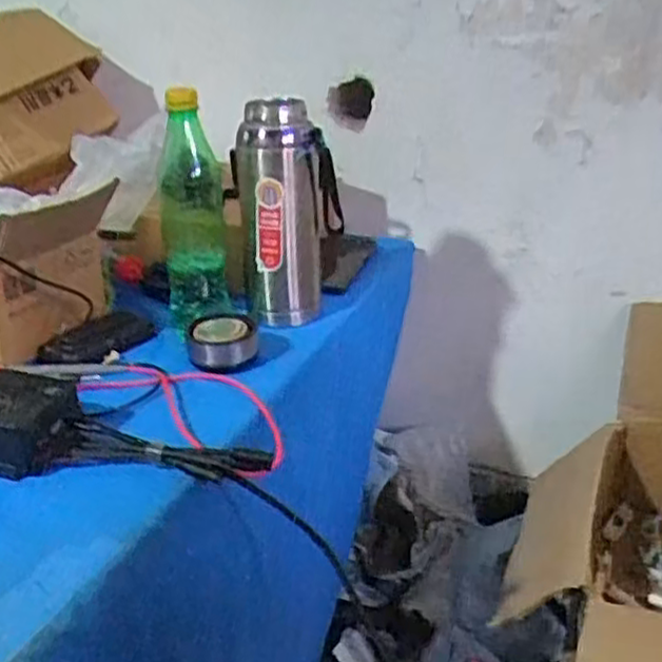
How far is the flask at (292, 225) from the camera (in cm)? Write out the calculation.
Edge pixels: (263, 98), (307, 322)
Actual size ≈ 22.9 cm
Size in the image = √((307 − 263)² + (322 − 98)²) = 228 px
Focal length ≈ 790 px
Depth = focal length × actual size ÷ size in the image = 790 × 22.9 ÷ 228 = 79.3 cm
